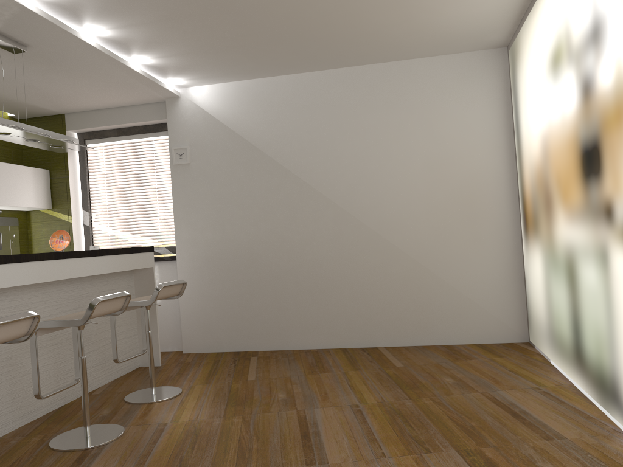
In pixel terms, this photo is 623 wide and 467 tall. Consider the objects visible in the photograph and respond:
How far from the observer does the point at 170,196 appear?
595 centimetres

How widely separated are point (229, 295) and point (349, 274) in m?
1.25

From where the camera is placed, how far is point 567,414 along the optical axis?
10.1ft

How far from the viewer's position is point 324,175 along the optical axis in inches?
210

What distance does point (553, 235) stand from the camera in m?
3.80

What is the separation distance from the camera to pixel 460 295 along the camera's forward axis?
511 centimetres

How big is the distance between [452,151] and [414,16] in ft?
4.66

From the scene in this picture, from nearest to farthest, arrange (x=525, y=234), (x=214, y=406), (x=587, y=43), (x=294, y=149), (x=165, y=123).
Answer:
(x=587, y=43) < (x=214, y=406) < (x=525, y=234) < (x=294, y=149) < (x=165, y=123)

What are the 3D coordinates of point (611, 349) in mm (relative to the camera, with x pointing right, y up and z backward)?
(1563, -606, -2808)

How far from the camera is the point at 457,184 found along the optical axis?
16.8 feet

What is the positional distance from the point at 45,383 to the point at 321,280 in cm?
257

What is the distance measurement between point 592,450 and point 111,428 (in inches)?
107

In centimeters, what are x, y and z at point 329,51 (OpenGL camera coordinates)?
(16, 162, -482)

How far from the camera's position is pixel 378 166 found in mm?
5241

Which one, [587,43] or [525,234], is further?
[525,234]

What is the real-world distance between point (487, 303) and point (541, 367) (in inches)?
40.5

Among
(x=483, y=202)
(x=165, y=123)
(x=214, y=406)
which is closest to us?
(x=214, y=406)

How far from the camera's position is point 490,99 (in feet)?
16.6

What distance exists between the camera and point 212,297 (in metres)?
5.55

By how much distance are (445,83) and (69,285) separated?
376 cm

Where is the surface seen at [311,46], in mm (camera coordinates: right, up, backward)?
(-3, 1611, -4647)

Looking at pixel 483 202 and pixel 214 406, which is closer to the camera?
pixel 214 406

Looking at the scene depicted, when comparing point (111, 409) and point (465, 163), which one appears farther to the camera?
point (465, 163)
